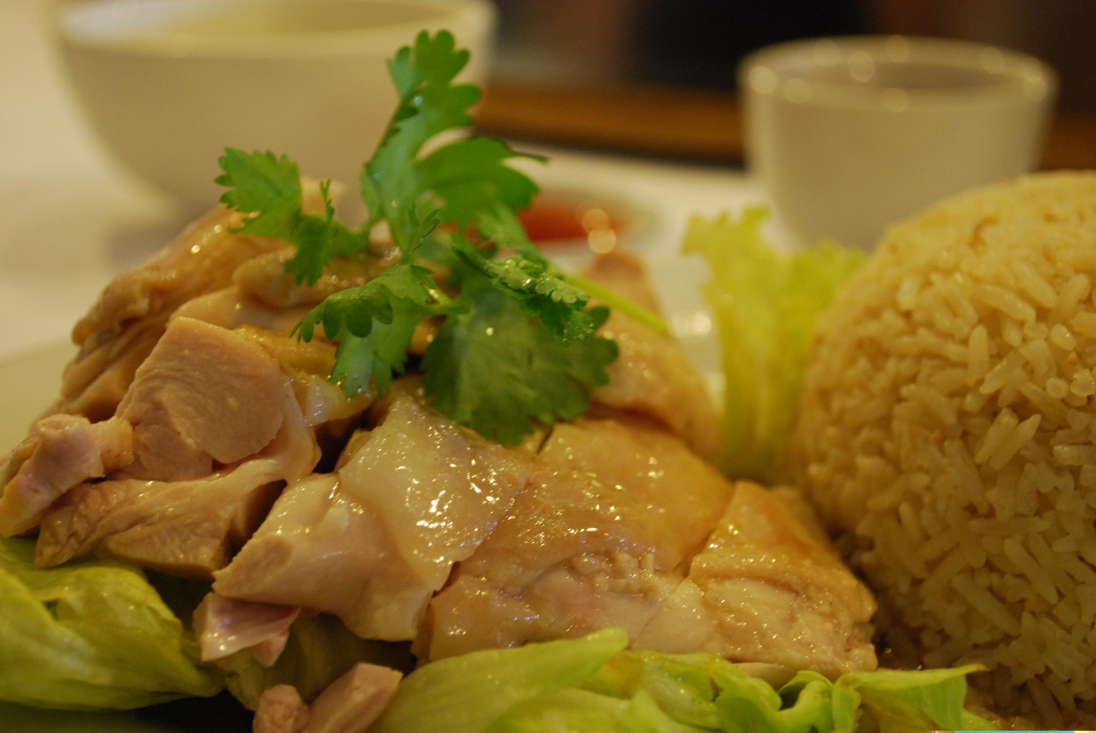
depth of the poached chicken piece at (380, 523) - 21 cm
farther target (the cilantro stem at (621, 302), the white cup at (885, 126)) - The white cup
greater camera distance (the lettuce at (763, 329), the spot at (442, 451)) - The lettuce at (763, 329)
direct distance the lettuce at (763, 329)–the green herb garnish at (490, 271) - 9 cm
the spot at (866, 554) ↔ the white cup at (885, 126) distance - 15 cm
the cilantro leaf at (416, 127) distance from viewpoint - 24 cm
Distance (the poached chicken piece at (380, 523), the cilantro leaf at (416, 127)) - 7 cm
camera range gap the spot at (988, 126) over the spot at (789, 627) - 15 cm
